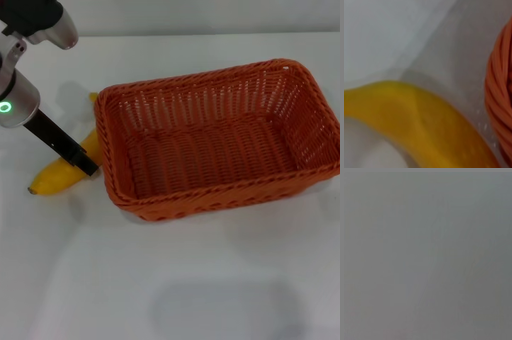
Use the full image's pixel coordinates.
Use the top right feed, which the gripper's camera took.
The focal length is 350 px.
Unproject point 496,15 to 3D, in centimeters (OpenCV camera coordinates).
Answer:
(4.8, -4.9, 25.8)

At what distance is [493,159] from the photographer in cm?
18.9

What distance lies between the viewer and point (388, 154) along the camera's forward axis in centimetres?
20.9

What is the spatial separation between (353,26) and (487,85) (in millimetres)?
126

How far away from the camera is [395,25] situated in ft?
0.792

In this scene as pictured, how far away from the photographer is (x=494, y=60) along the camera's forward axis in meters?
0.144

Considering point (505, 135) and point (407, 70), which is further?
point (407, 70)

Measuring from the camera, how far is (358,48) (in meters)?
0.231

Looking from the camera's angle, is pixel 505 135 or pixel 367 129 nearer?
pixel 505 135

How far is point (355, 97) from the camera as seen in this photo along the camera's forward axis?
0.193m

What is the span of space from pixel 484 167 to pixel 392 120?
0.173 feet

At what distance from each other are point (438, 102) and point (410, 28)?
0.072 metres

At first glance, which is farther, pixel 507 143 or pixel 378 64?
pixel 378 64

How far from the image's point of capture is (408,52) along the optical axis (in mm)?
236

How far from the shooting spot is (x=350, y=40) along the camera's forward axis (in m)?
0.232

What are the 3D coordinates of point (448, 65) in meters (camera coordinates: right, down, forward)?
(0.014, -0.012, 0.237)

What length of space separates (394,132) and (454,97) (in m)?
0.058

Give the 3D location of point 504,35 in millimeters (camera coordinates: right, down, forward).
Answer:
(32, -20, 151)

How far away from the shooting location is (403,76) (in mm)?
228

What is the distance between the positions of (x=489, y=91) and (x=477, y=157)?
5.3cm

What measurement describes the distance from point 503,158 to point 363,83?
9.8 cm
